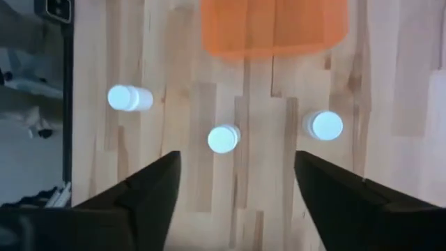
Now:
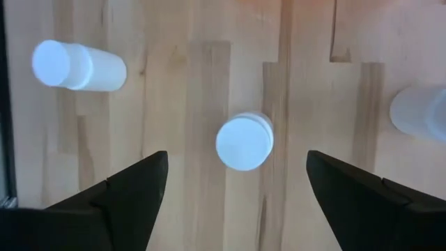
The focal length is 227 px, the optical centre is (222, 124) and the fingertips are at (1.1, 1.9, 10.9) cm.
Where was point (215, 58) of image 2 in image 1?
[207, 93]
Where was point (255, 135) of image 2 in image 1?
[228, 137]
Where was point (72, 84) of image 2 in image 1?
[128, 108]
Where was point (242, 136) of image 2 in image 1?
[221, 136]
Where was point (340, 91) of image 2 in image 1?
[276, 113]
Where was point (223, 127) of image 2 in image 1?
[211, 132]
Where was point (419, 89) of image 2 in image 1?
[314, 112]
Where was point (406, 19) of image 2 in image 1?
[308, 75]
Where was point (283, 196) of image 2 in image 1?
[247, 172]
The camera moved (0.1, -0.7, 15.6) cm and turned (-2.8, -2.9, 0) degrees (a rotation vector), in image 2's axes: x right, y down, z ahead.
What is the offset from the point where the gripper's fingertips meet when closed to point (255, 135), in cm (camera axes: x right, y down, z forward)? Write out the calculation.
Match in image 1: (228, 137)
Lens distortion: small, but the shift is too small to rely on once the turn is undone
Depth by eye ≈ 14.8 cm
Right of the camera = (x - centre x) × depth / focal length = (255 - 222) × 14.8 / 227 = 2.2 cm
Down from the camera = (y - centre y) × depth / focal length = (135 - 124) × 14.8 / 227 = 0.7 cm
From the fingertips = (right, down, depth) - fingertips = (2.2, 0.7, 14.8) - (1.1, 1.9, 10.9) = (1.1, -1.2, 3.9) cm
Between the fingers? no
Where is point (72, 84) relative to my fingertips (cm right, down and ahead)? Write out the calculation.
Match in image 1: (128, 108)
Lens distortion: small
Without the rotation = (128, 108) rotated by (2.8, 2.9, 0) degrees = (141, 97)
Disparity in x = 141 - 72 = 69 px
Pixels from centre = 141 - 222 = -81 px
Depth = (focal length × move right - pixels from centre × move ahead) / disparity = (227 × 0.1 - (-81) × 15.6) / 69 = (22.7 - (-1263.6)) / 69 = 1286.3 / 69 = 18.6 cm
Right of the camera ≈ -12.4 cm
Down from the camera ≈ -3.4 cm
From the fingertips = (right, down, depth) - fingertips = (-12.4, -3.4, 18.6) - (1.1, 1.9, 10.9) = (-13.5, -5.3, 7.7) cm
Between the fingers? no
